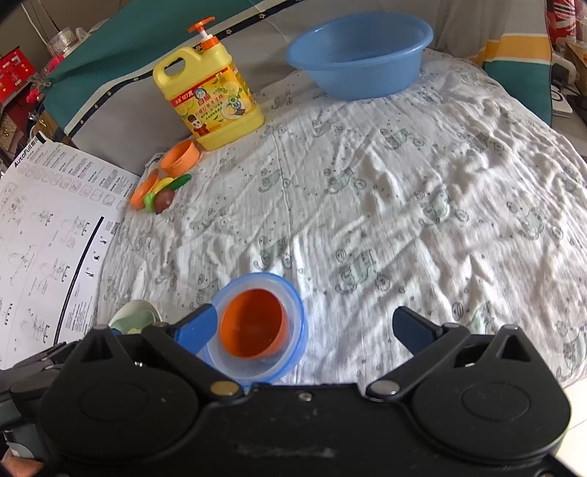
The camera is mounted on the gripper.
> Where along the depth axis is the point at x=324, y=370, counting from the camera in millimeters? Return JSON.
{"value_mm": 216}
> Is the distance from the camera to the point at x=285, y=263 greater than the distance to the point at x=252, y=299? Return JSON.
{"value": true}
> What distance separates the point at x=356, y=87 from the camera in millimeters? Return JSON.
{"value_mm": 393}
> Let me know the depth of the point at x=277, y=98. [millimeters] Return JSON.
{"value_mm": 521}
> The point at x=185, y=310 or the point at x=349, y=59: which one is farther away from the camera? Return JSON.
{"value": "point at x=349, y=59"}
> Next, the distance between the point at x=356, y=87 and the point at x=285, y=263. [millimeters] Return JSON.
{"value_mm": 313}
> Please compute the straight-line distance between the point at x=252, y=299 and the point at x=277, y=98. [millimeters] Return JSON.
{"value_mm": 452}
